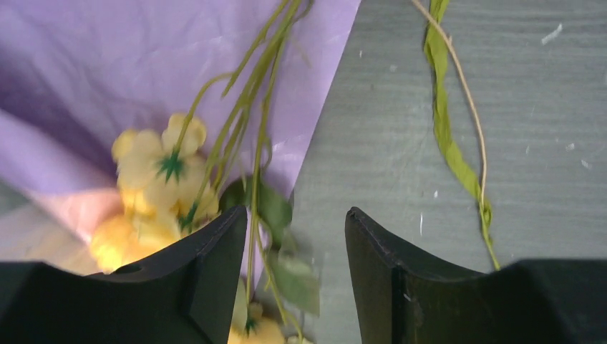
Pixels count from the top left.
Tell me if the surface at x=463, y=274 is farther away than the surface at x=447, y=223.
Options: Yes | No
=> No
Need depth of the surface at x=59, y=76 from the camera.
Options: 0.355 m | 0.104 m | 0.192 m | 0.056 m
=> 0.192 m
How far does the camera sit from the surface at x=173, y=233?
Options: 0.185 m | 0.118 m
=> 0.185 m
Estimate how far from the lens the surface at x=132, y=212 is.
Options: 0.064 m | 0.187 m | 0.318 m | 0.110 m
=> 0.187 m
